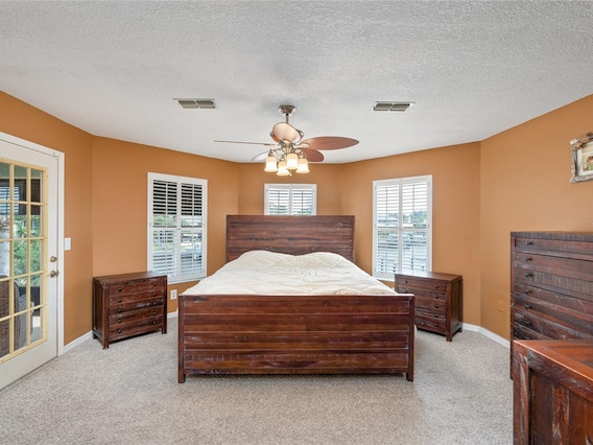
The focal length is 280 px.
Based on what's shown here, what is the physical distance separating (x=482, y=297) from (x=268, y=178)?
3.79 meters

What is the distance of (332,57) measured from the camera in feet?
6.32

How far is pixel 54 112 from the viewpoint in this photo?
2897 mm

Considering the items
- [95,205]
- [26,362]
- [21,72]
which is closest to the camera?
[21,72]

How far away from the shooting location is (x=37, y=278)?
2832 millimetres

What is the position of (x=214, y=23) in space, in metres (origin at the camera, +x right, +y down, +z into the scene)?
(-0.47, -1.12, 1.59)

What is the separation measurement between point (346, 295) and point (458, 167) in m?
2.76

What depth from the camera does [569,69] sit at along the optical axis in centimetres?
208

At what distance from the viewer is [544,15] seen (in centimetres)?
154

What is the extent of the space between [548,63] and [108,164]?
4.68 meters

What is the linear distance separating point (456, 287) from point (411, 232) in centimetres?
104

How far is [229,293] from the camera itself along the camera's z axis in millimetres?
2617

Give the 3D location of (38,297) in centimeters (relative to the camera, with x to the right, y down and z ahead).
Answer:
(-265, 76, 285)

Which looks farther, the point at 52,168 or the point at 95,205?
the point at 95,205

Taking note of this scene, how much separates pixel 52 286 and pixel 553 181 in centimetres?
534

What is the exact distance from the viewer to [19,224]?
261cm

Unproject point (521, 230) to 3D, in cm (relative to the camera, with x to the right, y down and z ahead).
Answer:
(259, 9, 330)

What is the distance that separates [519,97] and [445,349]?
2703 millimetres

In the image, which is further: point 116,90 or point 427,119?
point 427,119

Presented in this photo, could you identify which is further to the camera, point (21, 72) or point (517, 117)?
point (517, 117)

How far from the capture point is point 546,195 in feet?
9.78

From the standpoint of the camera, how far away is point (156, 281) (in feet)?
12.0

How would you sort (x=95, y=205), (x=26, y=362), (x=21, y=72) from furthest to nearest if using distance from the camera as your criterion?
(x=95, y=205), (x=26, y=362), (x=21, y=72)
